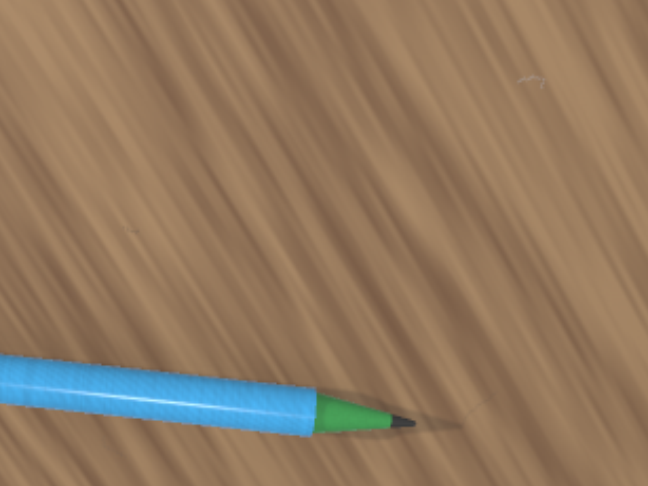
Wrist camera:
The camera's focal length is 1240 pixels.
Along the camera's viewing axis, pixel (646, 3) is 24.7 cm out.
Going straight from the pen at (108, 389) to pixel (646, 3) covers 13.0 cm.
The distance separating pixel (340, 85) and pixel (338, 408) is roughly 6.6 cm.
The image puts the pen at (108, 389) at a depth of 25.1 cm.
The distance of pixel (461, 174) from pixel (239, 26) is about 5.4 cm.
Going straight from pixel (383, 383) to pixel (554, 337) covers 3.7 cm.
